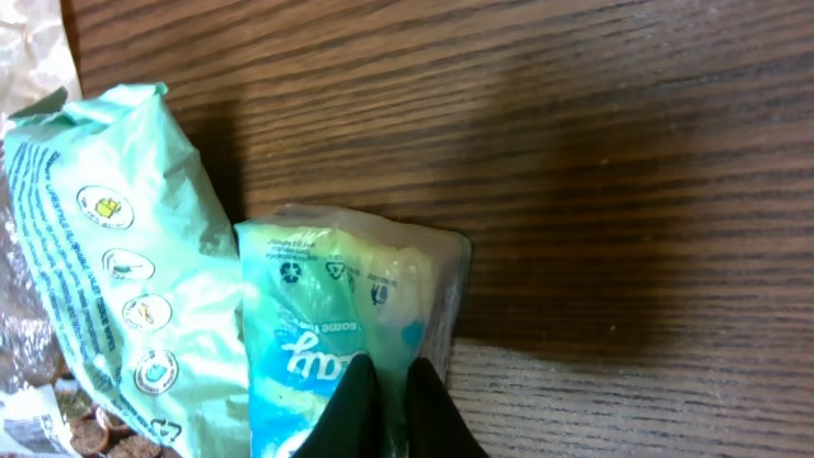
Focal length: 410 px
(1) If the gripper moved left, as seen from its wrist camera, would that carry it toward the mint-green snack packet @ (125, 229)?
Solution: yes
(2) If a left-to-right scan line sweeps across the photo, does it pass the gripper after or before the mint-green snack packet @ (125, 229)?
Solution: after
